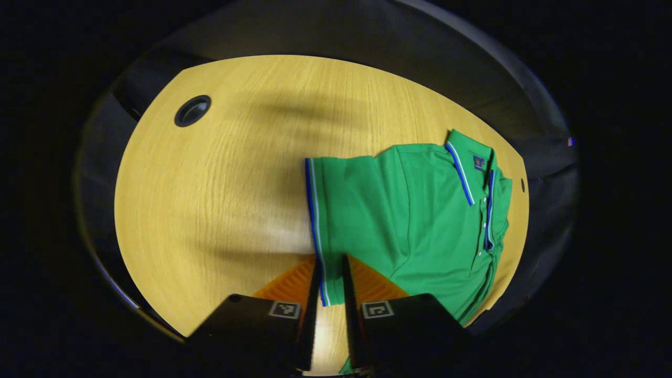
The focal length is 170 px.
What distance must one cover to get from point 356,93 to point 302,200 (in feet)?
0.492

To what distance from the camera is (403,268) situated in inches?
5.92

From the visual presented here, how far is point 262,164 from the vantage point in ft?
0.432

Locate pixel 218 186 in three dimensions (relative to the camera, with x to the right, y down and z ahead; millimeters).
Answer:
(-102, -7, 121)

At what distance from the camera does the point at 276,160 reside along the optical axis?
5.34 inches

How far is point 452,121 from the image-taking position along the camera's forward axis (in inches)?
7.82

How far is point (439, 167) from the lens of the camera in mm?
175

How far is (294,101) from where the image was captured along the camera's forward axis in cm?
14.5

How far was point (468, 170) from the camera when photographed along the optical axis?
0.180 m

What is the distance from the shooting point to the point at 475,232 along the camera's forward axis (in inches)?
7.07

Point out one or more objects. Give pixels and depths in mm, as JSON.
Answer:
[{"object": "shirt", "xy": [420, 220], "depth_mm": 160}]

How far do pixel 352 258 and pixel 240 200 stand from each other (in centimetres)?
11.0

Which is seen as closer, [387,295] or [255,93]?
[387,295]

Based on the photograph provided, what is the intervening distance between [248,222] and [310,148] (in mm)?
90

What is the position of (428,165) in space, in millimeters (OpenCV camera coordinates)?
(108, -36, 171)

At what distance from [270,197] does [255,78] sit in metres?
0.162

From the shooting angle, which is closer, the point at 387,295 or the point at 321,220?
the point at 387,295

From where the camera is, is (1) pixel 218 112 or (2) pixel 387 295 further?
(1) pixel 218 112
